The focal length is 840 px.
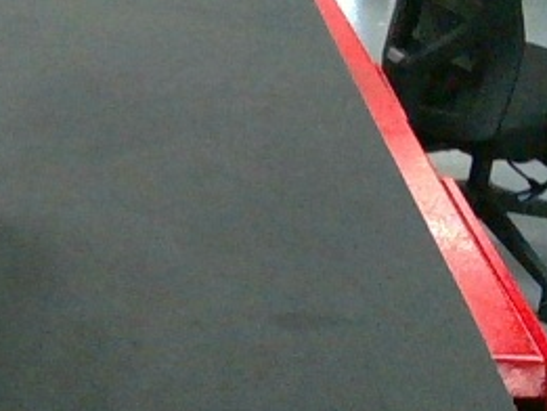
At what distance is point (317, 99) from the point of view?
0.81 m

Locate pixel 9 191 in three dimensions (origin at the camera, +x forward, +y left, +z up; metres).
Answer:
(0.606, 0.195, 0.010)

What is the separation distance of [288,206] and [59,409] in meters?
0.26

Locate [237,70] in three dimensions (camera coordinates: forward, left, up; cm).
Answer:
(87.0, 3.8, 13.7)

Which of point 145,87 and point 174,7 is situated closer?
point 145,87

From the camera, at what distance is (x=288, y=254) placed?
1.812 ft

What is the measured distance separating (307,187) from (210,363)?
0.23m

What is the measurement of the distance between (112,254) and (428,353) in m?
0.20

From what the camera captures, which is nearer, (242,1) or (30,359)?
(30,359)

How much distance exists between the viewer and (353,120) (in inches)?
30.32

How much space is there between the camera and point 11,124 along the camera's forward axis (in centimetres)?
71.7

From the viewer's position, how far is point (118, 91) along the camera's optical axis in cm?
79.9

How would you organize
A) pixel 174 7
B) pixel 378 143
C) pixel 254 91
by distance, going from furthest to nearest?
pixel 174 7
pixel 254 91
pixel 378 143

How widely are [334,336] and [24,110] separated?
40.9 centimetres

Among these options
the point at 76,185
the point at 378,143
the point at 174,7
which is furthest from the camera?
the point at 174,7

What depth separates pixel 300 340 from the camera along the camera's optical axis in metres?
0.47

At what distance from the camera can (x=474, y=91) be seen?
1790mm

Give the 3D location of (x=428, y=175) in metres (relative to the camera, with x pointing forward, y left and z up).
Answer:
(0.679, -0.118, 0.023)

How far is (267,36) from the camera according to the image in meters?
0.97

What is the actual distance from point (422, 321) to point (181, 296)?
0.461 feet

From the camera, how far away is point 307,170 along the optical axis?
2.196 ft

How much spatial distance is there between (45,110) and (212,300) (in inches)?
13.33
